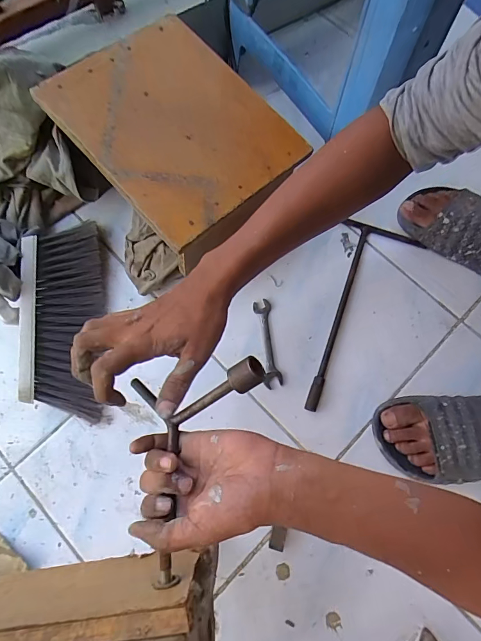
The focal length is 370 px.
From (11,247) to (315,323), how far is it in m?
0.440

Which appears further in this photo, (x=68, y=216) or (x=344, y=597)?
(x=68, y=216)

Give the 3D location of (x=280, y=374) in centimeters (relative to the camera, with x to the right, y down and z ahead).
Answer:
(5.7, 7.6, 52.6)

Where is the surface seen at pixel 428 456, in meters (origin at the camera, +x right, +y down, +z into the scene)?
(0.239, 0.173, 0.470)

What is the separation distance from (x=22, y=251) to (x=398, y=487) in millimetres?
538

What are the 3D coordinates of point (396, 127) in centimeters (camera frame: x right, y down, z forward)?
(13.5, -16.8, 32.1)

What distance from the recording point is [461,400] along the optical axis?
478mm

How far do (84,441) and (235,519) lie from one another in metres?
0.328

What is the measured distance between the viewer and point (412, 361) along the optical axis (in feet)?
1.763

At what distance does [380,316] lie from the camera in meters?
0.552

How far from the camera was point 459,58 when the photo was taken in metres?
0.273

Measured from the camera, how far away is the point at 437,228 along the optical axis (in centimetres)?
54.8

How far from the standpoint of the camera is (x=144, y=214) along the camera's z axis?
0.431m

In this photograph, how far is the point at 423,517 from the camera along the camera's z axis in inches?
11.15

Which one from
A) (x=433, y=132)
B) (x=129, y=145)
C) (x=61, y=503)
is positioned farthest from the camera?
(x=61, y=503)

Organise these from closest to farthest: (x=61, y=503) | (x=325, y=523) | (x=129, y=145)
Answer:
(x=325, y=523)
(x=129, y=145)
(x=61, y=503)

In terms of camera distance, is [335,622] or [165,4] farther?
[165,4]

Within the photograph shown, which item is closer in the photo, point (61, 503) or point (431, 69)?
point (431, 69)

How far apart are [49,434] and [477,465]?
21.99 inches

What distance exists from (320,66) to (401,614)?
2.938ft

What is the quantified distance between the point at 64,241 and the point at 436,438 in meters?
0.571

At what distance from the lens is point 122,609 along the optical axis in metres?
0.260

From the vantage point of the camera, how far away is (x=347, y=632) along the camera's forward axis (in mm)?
446
